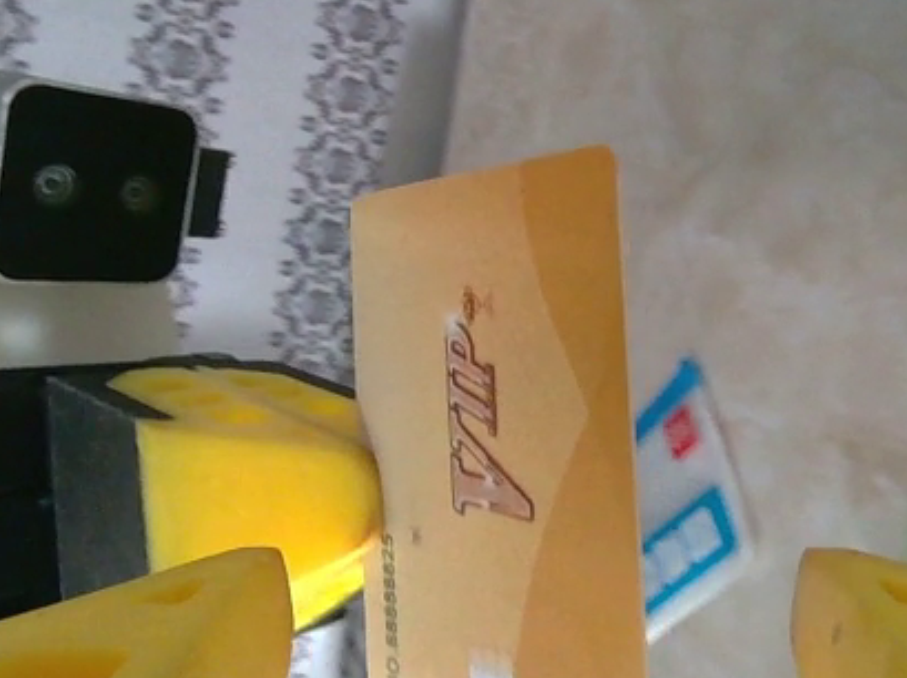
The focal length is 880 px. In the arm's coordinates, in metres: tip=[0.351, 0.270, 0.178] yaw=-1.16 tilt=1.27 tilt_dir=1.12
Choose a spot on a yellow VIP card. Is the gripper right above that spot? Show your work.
Yellow VIP card: pixel (495, 466)
Spot straight below the gripper: right of the image
Offset right in the image ≈ -0.027 m
Offset up in the image ≈ 0.017 m
Image right, in the arm's axes = (cos(yaw), sin(yaw)) = (cos(-1.16), sin(-1.16)) = (0.399, -0.917)
Image up, in the arm's axes = (-sin(yaw), cos(yaw)) = (0.917, 0.399)
Move = offset right × image right + offset up × image up = -0.027 × (0.399, -0.917) + 0.017 × (0.917, 0.399) = (0.005, 0.032) m
New position = tip + move = (0.351, 0.270) + (0.005, 0.032) = (0.356, 0.302) m
Distance to move = √(0.005² + 0.032²) = 0.032 m
Lined up (within 0.02 m)? 0.032 ≥ 0.02, so no
